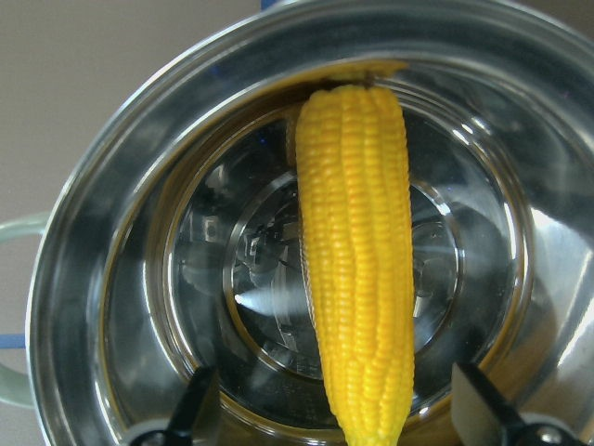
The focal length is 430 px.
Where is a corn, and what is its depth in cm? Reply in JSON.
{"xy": [351, 153], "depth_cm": 16.9}
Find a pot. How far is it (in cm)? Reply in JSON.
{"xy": [168, 278], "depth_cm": 20.2}
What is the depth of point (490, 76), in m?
0.14
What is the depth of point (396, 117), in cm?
17.7
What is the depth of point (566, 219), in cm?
19.7
